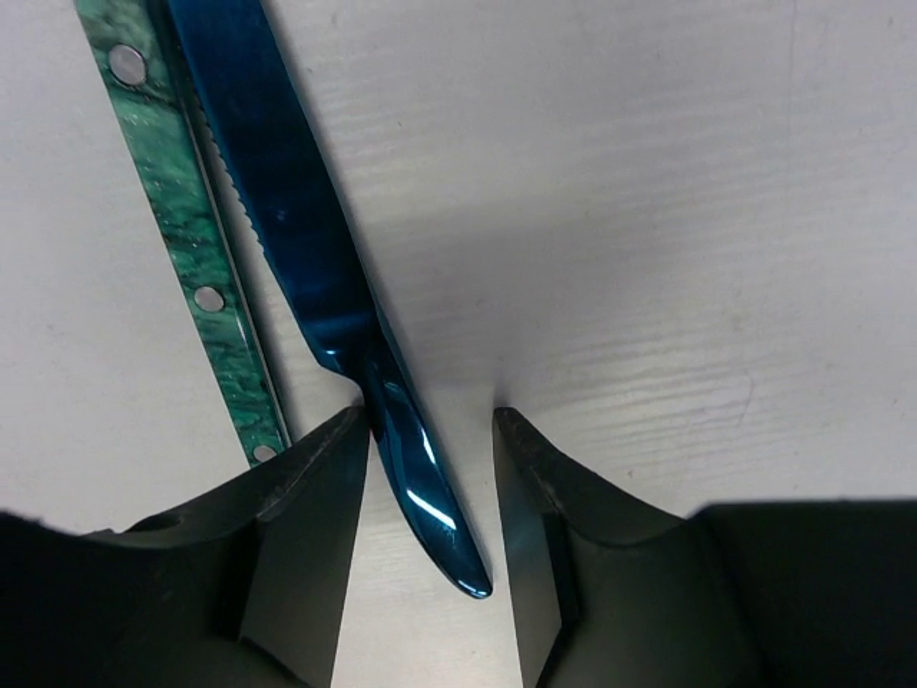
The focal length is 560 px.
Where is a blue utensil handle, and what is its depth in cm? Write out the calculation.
Position in the image: (409, 447)
Edges: (391, 482), (444, 462)
Apparent span = √((444 - 391)² + (482 - 462)²) = 57 px
True span ≈ 1.6 cm
Depth = focal length × true span / apparent span = 560 × 1.6 / 57 = 15.7 cm
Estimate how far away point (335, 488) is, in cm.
10.7
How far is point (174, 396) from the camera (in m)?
0.140
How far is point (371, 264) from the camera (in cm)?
12.1
